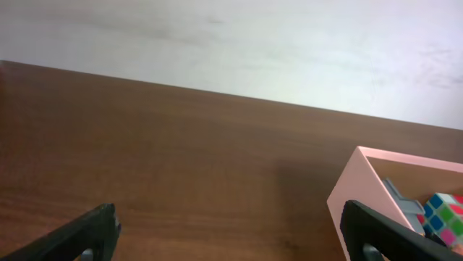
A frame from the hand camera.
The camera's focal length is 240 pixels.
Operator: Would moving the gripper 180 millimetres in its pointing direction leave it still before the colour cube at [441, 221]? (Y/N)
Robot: N
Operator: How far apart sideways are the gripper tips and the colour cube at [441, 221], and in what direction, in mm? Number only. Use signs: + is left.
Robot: -265
